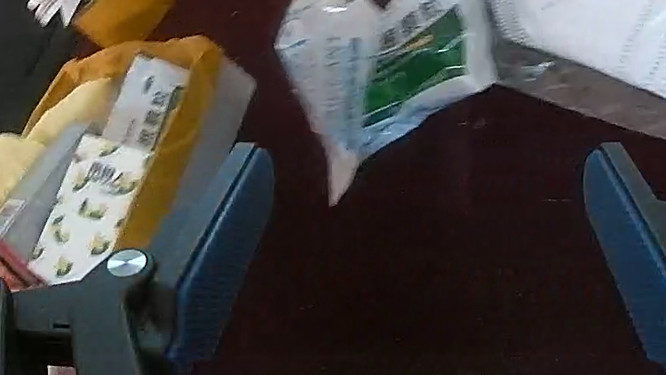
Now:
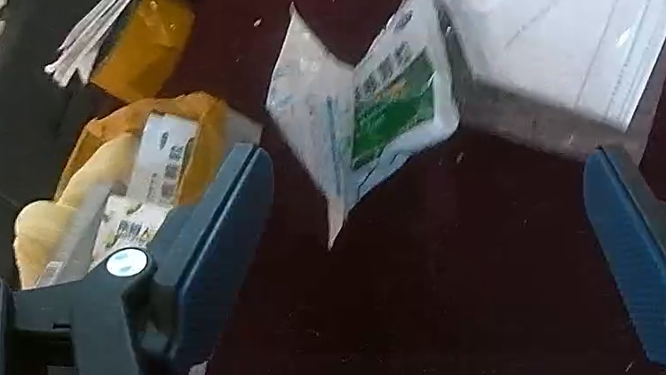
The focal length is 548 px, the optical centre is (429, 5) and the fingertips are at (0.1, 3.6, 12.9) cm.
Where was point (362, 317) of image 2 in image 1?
[362, 288]
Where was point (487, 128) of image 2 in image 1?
[521, 88]
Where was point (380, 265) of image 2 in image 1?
[387, 235]
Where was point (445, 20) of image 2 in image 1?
out of view
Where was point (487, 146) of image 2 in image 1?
[518, 109]
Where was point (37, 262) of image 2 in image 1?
out of view
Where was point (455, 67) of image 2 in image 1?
[488, 26]
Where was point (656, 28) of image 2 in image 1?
out of view
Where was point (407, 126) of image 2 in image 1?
[433, 80]
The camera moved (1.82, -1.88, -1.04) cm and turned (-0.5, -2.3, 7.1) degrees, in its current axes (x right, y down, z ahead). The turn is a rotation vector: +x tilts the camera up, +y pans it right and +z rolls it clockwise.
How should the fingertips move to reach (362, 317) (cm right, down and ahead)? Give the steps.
Match in image 1: (362, 288)
Lens distortion: too large to triangulate
Estimated depth: about 17.0 cm
Right of the camera: about -2.4 cm
Down from the camera: about 11.0 cm
Offset = (right, down, depth) - fingertips = (-2.4, 11.0, 17.0) - (0.1, 3.6, 12.9) = (-2.5, 7.4, 4.1) cm
Between the fingers? no
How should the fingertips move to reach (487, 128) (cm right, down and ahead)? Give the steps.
Match in image 1: (521, 88)
Lens distortion: small
Without the rotation = (521, 88) rotated by (0.5, 2.3, -7.1) degrees = (553, 70)
Parallax in x = 553 - 487 = 66 px
Pixels from centre = 553 - 429 = 124 px
Depth = (focal length * move right - pixels from centre * move ahead) / parallax = (548 * 1.82 - 124 * (-1.04)) / 66 = (997.36 - (-128.96)) / 66 = 1126.32 / 66 = 17.1 cm
Right of the camera = (x - centre x) * depth / focal length = (487 - 429) * 17.1 / 548 = 1.8 cm
Down from the camera = (y - centre y) * depth / focal length = (128 - 5) * 17.1 / 548 = 3.8 cm
Offset = (right, down, depth) - fingertips = (1.8, 3.8, 17.1) - (0.1, 3.6, 12.9) = (1.7, 0.2, 4.2) cm
Between the fingers? no
